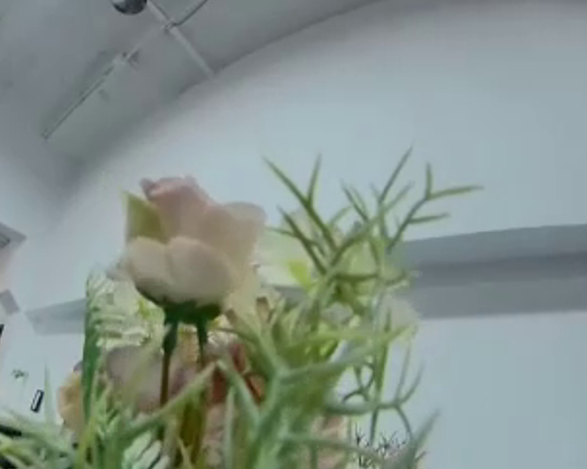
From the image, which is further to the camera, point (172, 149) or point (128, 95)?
point (128, 95)

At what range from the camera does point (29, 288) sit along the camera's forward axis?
5.340 feet

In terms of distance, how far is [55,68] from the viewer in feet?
6.080

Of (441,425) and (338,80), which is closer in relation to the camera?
(441,425)

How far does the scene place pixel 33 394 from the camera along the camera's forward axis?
3.983 feet

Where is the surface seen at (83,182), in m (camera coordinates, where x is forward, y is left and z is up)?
(2.125, 1.714, 0.556)

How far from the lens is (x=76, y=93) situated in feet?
6.806

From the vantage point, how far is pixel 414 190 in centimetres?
89.7

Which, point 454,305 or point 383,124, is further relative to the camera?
point 383,124

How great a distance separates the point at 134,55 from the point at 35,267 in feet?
5.832

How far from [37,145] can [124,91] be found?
1051 millimetres

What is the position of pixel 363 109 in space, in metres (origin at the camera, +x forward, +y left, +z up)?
(1.174, -0.277, 0.472)

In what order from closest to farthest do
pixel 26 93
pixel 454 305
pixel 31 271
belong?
pixel 454 305
pixel 31 271
pixel 26 93

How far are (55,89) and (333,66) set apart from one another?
2.289 metres

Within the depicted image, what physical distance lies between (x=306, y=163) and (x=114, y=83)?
1785 millimetres

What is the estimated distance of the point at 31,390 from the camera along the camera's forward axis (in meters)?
1.237

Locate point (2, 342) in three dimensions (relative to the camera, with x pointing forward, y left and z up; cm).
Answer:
(143.4, 226.4, -73.4)

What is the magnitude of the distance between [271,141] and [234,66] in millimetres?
985

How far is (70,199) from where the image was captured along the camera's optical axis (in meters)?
2.108

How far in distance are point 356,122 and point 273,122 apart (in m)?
0.380

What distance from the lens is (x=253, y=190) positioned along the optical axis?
1142 millimetres

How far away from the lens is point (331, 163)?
1.074 meters

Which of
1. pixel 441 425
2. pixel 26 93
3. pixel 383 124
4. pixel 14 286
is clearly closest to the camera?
pixel 441 425
